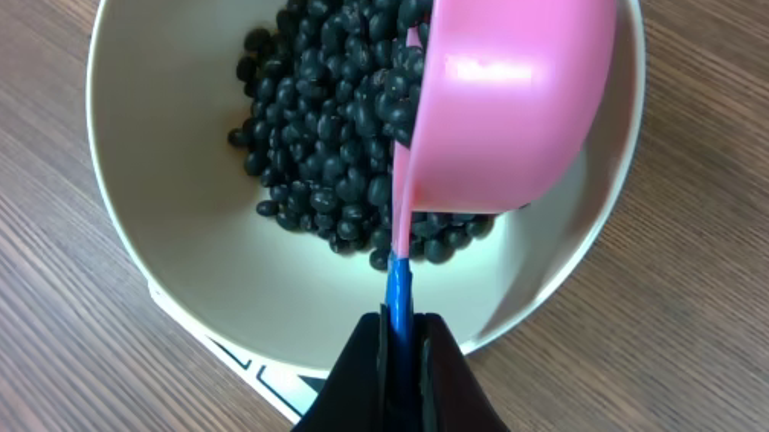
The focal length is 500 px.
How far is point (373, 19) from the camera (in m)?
0.182
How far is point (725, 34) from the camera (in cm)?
20.3
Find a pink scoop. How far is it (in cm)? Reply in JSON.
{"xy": [522, 28], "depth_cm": 8.2}
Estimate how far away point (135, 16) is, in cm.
17.0
